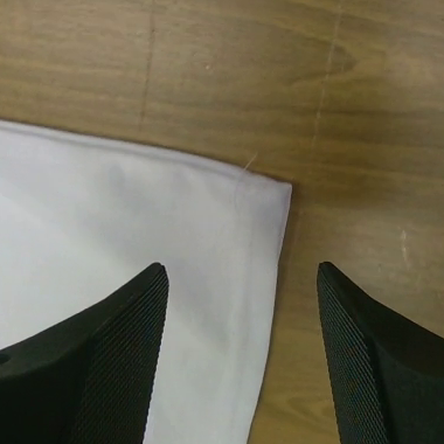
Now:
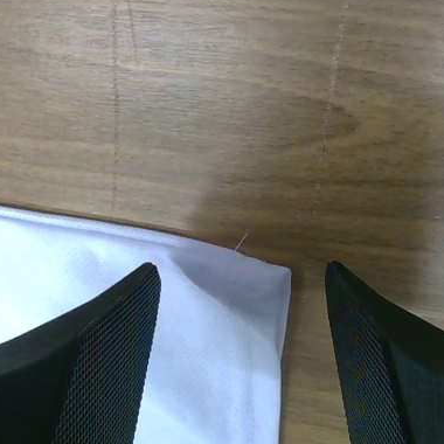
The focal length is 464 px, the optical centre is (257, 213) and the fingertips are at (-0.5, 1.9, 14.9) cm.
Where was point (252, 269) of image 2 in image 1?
[259, 184]
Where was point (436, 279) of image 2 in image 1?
[410, 197]
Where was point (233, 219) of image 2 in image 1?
[245, 140]
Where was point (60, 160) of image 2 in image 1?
[95, 85]
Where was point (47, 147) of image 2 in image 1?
[84, 73]
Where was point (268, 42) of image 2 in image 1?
out of view
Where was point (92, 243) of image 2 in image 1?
[119, 159]
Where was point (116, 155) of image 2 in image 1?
[147, 83]
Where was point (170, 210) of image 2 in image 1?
[191, 131]
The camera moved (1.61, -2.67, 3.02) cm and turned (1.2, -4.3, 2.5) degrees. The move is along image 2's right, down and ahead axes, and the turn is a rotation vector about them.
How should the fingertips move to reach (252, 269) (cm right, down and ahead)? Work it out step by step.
Match in image 1: (259, 184)
Lens distortion: small
With the camera's turn undone = (259, 184) rotated by (-1.2, 4.3, -2.5) degrees = (293, 193)
Shift in y = 193 − 269 = -76 px
Pixels from centre = 193 − 213 = -20 px
Depth = (focal length × move down − pixels from centre × move ahead) / shift = (464 × (-2.67) − (-20) × 3.02) / (-76) = (-1238.88 − (-60.4)) / (-76) = -1178.48 / (-76) = 15.5 cm
Right of the camera = (x − centre x) × depth / focal length = (252 − 257) × 15.5 / 464 = -0.2 cm
Down from the camera = (y − centre y) × depth / focal length = (269 − 213) × 15.5 / 464 = 1.9 cm
Offset = (right, down, depth) − fingertips = (-0.2, 1.9, 15.5) − (-0.5, 1.9, 14.9) = (0.3, 0.0, 0.6) cm
Between the fingers? yes
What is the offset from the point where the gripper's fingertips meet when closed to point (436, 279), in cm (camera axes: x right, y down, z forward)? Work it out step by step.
Match in image 1: (410, 197)
Lens distortion: small
With the camera's turn undone = (410, 197) rotated by (-1.2, 4.3, -2.5) degrees = (449, 199)
Shift in y = 199 − 279 = -80 px
Pixels from centre = 199 − 213 = -14 px
Depth = (focal length × move down − pixels from centre × move ahead) / shift = (464 × (-2.67) − (-14) × 3.02) / (-80) = (-1238.88 − (-42.28)) / (-80) = -1196.6 / (-80) = 15.0 cm
Right of the camera = (x − centre x) × depth / focal length = (436 − 257) × 15.0 / 464 = 5.8 cm
Down from the camera = (y − centre y) × depth / focal length = (279 − 213) × 15.0 / 464 = 2.1 cm
Offset = (right, down, depth) − fingertips = (5.8, 2.1, 15.0) − (-0.5, 1.9, 14.9) = (6.3, 0.2, 0.1) cm
Between the fingers? no
